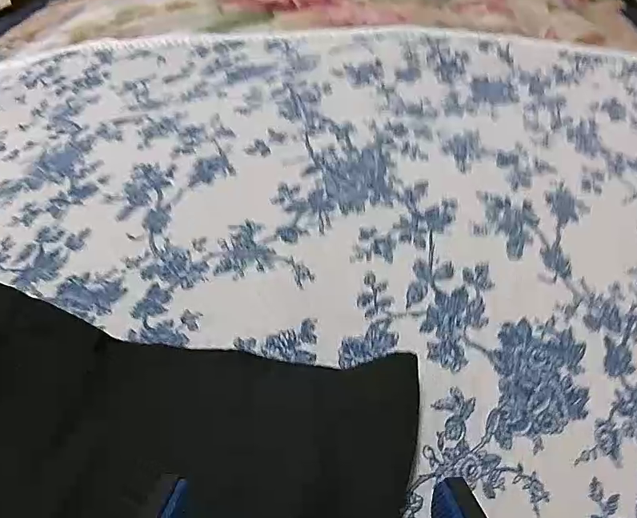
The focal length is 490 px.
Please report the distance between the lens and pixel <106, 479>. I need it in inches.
7.0 inches

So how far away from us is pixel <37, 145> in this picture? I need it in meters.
0.399 meters

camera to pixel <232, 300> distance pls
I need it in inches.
10.2 inches

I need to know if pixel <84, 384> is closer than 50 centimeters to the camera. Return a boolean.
True

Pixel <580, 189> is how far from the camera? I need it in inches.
13.0 inches

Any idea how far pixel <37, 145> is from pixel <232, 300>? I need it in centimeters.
28.8 centimeters

